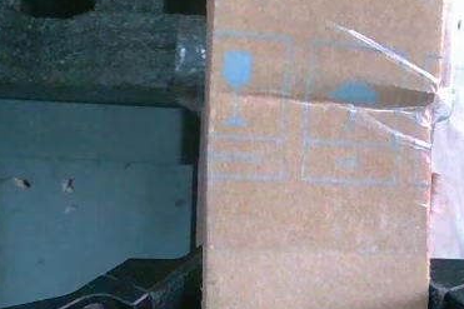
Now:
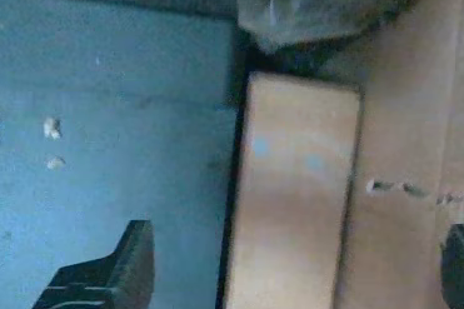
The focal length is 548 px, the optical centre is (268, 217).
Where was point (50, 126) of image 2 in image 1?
[66, 185]
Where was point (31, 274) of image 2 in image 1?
[58, 287]
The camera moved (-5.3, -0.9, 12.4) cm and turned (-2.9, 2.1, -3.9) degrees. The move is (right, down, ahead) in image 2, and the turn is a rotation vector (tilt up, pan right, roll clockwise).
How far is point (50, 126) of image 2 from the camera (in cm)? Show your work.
In image 1: (66, 185)
Lens distortion: small
Corrected for the turn = (66, 185) rotated by (2.9, -2.1, 3.9) degrees = (45, 142)
Shift in y = 142 - 126 = 16 px
Pixels from centre = 142 - 217 = -75 px
Depth = (focal length · move down - pixels from centre · move ahead) / shift = (548 · (-0.9) - (-75) · 12.4) / 16 = (-493.2 - (-930)) / 16 = 436.8 / 16 = 27.3 cm
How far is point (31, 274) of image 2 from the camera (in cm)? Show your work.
In image 1: (58, 287)
Lens distortion: small
Corrected for the turn = (58, 287) rotated by (2.9, -2.1, 3.9) degrees = (32, 245)
Shift in y = 245 - 274 = -29 px
Pixels from centre = 245 - 217 = 28 px
Depth = (focal length · move down - pixels from centre · move ahead) / shift = (548 · (-0.9) - 28 · 12.4) / (-29) = (-493.2 - 347.2) / (-29) = -840.4 / (-29) = 29.0 cm
